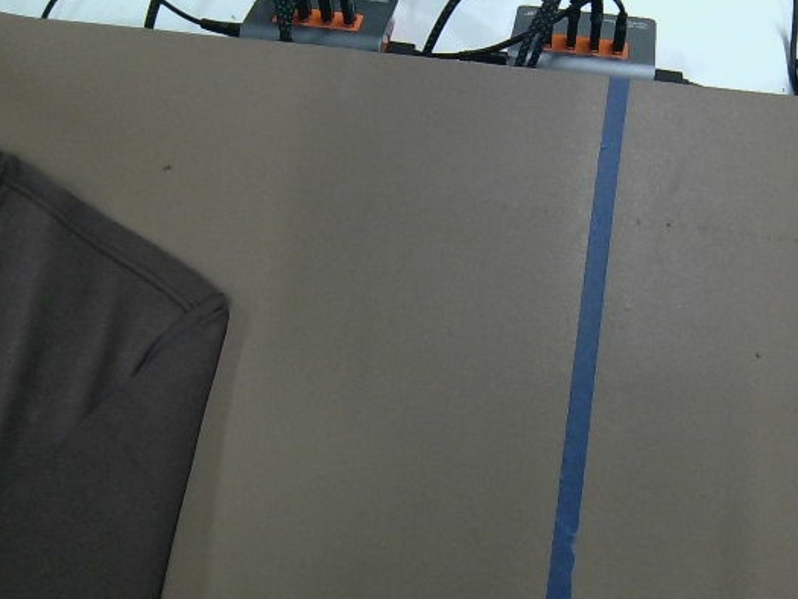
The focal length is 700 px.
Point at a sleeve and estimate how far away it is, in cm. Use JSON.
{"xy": [85, 523], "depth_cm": 29.9}
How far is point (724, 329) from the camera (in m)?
0.321
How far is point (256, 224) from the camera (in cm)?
34.1
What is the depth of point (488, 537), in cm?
29.5
